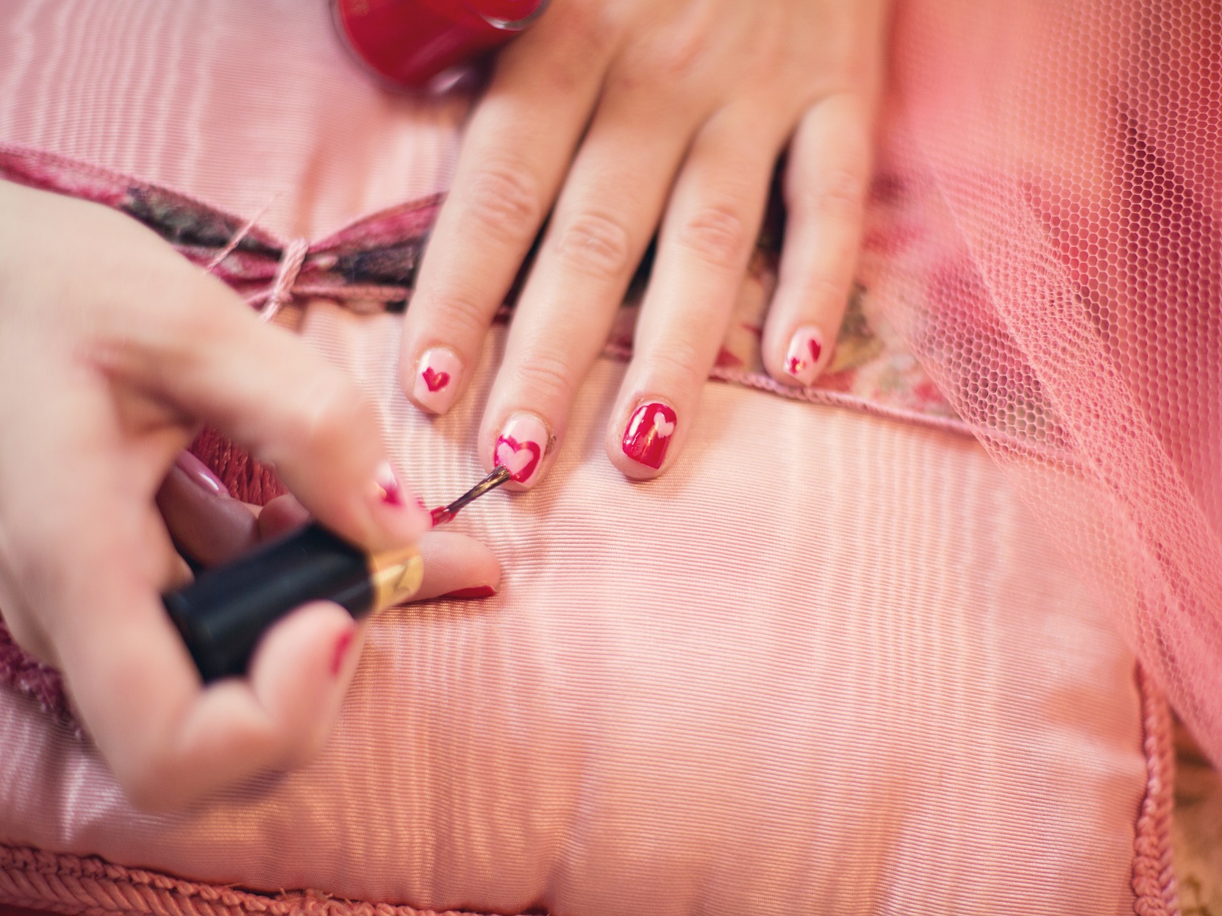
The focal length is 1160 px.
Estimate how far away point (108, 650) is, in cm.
19.7
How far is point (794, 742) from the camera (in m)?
0.268
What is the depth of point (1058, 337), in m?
0.293
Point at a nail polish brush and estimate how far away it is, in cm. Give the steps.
Pixel: (292, 584)
Endpoints: (179, 630), (506, 480)
Apparent size = √((506 - 179)² + (630 - 480)²) = 360 px
True size ≈ 6.5 cm
Distance = focal length · true size / apparent size = 1160 · 6.5 / 360 = 20.9 cm
